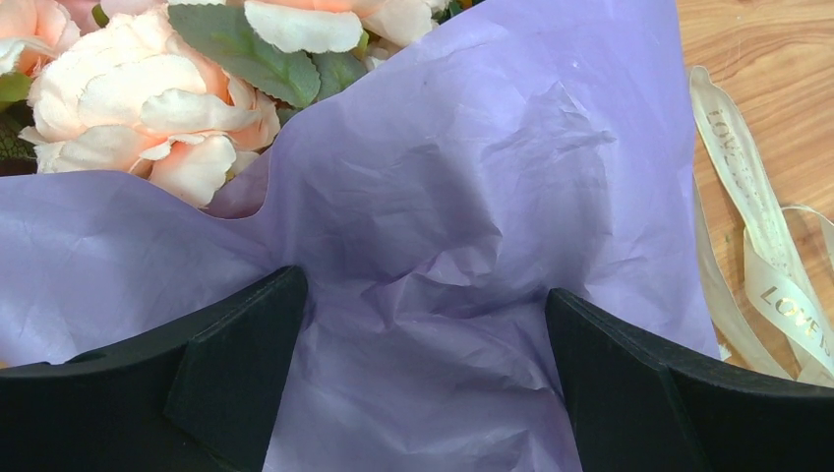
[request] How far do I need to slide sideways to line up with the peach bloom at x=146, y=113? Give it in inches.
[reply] Left: 3in.
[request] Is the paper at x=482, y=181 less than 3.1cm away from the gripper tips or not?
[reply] No.
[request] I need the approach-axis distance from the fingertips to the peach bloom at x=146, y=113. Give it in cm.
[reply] 1cm.
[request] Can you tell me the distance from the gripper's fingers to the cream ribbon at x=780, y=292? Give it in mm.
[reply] 212mm.
